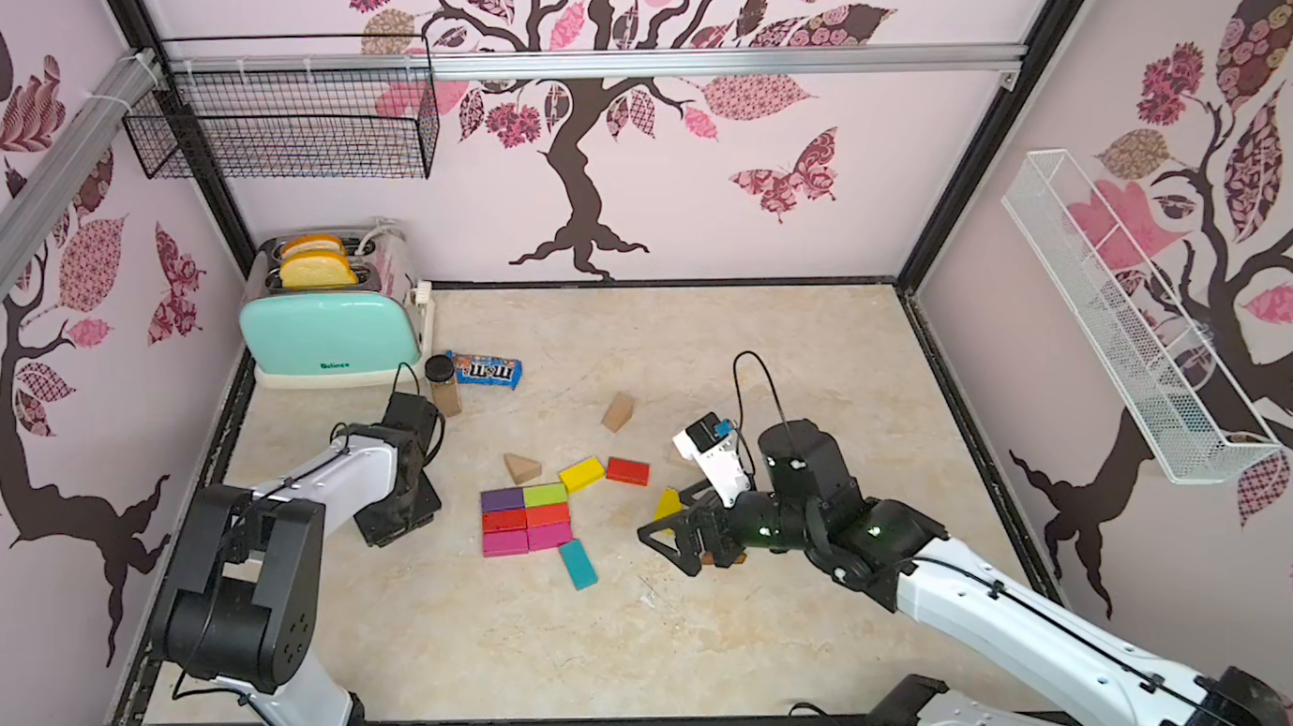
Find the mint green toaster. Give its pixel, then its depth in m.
(330, 303), 0.970 m
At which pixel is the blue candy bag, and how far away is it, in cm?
(476, 369), 110.0 cm
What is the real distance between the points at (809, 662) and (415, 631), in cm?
48.6
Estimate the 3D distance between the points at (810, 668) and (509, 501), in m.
0.430
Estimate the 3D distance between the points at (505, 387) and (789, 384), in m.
0.460
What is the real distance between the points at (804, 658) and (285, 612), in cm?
64.0
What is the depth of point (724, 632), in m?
0.849
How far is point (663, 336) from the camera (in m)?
1.157
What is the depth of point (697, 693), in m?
0.803
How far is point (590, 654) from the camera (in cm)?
83.3
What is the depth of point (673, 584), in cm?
88.9
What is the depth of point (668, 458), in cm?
99.9
